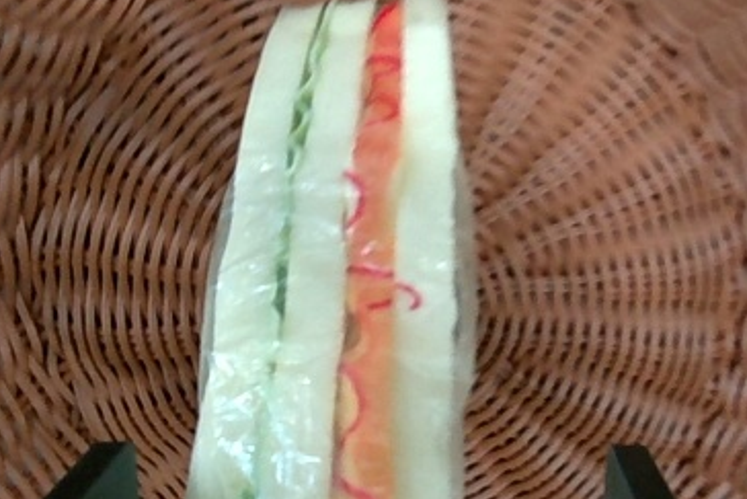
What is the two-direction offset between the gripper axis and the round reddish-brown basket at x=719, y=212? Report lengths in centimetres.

Right by 9.9 cm; up by 3.5 cm

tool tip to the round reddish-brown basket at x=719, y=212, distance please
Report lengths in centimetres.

About 13.6 cm

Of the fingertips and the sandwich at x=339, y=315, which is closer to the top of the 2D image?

The sandwich at x=339, y=315

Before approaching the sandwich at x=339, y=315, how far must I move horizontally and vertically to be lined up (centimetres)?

Left by 0.7 cm; up by 3.1 cm

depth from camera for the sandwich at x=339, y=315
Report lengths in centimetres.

About 15.6 cm

